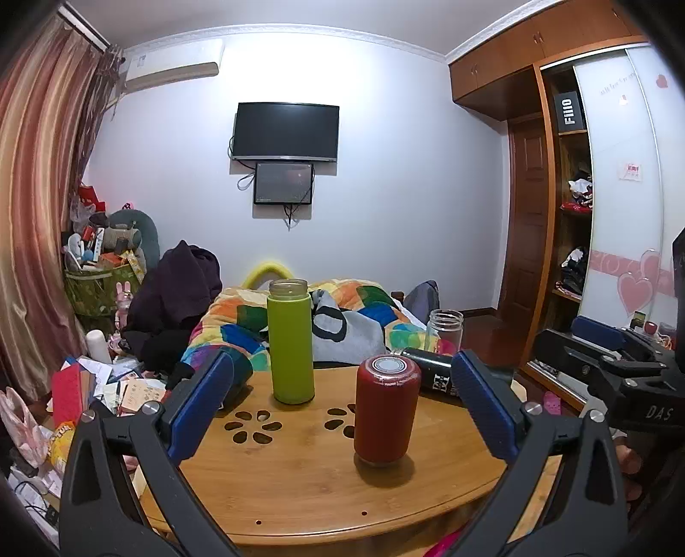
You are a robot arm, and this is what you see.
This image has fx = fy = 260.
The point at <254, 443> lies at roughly 26.5 cm from the camera.
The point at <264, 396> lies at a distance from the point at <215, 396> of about 32.3 cm.
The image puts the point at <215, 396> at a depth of 9.0 cm.
